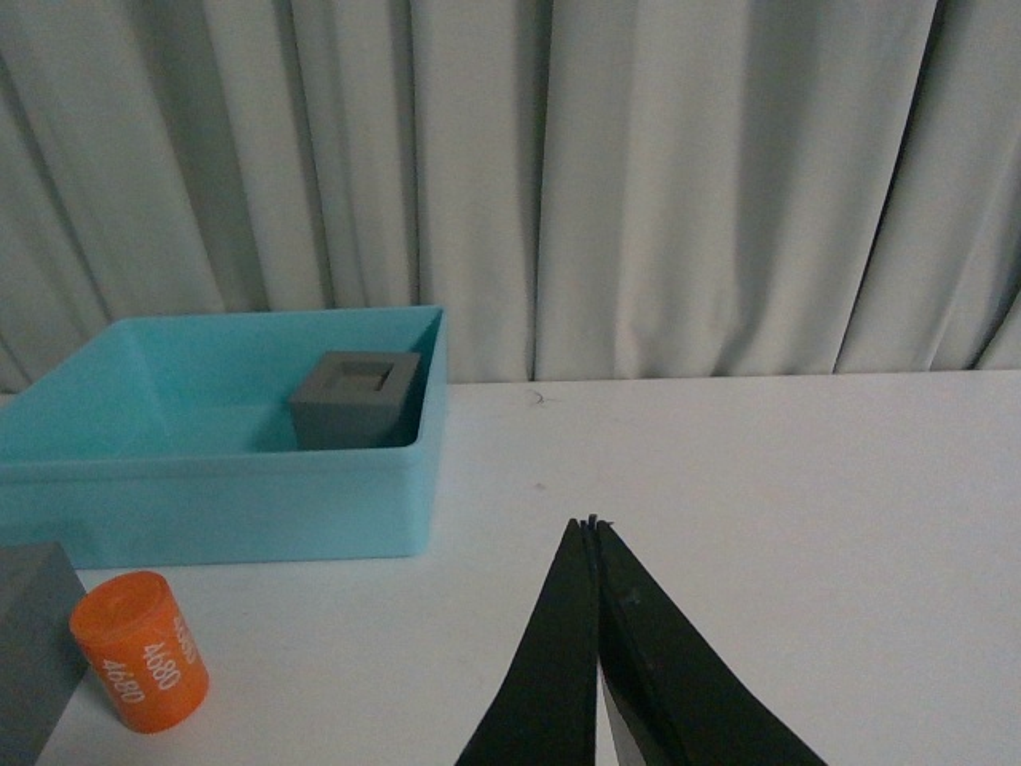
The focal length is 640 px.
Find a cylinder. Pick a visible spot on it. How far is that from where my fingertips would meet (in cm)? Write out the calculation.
Where the fingertips would meet: pixel (561, 533), depth ≈ 10.0 cm
Cylinder: pixel (141, 653), depth ≈ 32.7 cm
Forward = object depth − fingertip depth = 32.7 − 10.0 = 22.7 cm
Right of the fingertips ≈ -20.0 cm
Down from the fingertips ≈ 11.4 cm
Total distance = √(forward² + right² + down²) = √(22.7² + (-20.0)² + 11.4²) = 32.3 cm
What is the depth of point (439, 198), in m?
0.565
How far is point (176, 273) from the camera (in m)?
0.619
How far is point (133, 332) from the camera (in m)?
0.619
